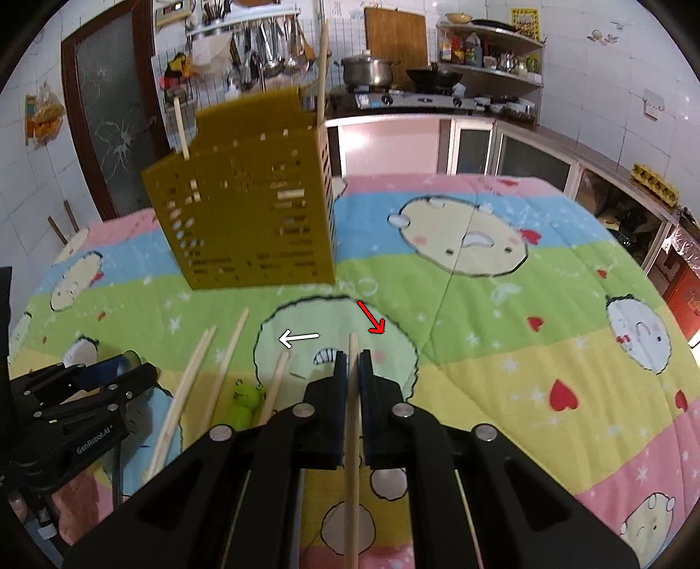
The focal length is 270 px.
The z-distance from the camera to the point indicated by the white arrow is 189 mm.
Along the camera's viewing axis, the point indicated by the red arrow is 191 mm out.
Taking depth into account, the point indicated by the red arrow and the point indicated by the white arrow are 73 mm apart.
